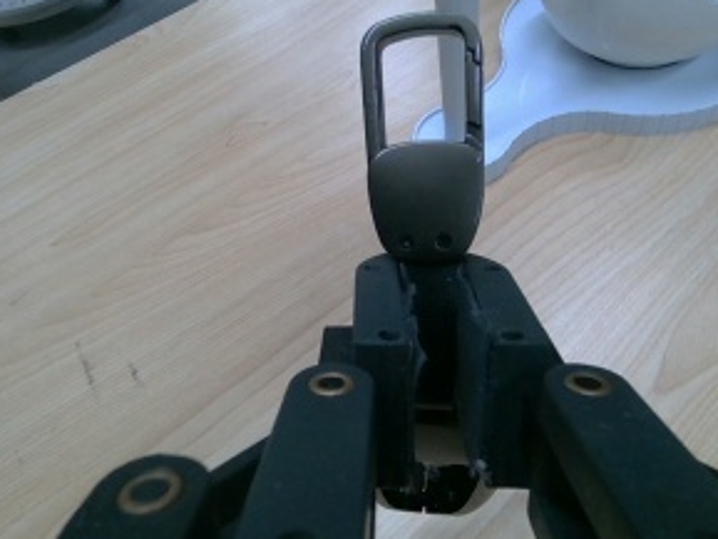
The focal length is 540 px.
Q: What distance is the spot at pixel (68, 500) from the camera at (cm)? No need to be exact.
A: about 25 cm
Q: Checking: how far is the spot at pixel (90, 279) from the dark metal carabiner clip at (423, 157) (cm)? No need to be exact.
A: about 27 cm
Q: How far apart are the spot at pixel (234, 334) and the spot at pixel (68, 500) in real space, point to point (cm)? No need to be exact.
A: about 11 cm
